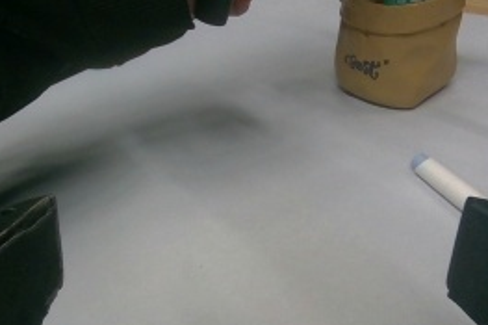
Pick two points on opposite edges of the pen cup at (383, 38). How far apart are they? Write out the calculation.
Actual span ≈ 7.8 cm
Opposite edges: (340, 32), (456, 48)
Span in pixels = sqrt((456 - 340)^2 + (48 - 32)^2) = 117 px
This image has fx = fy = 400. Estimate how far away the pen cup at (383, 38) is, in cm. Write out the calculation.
Depth = focal length * actual span / span in pixels = 400 * 7.8 / 117 = 26.7 cm
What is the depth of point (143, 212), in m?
0.28
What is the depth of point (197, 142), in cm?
32.8
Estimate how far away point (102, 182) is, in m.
0.32
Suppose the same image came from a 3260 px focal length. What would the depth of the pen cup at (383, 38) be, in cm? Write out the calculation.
Depth = focal length * actual span / span in pixels = 3260 * 7.8 / 117 = 217.3 cm
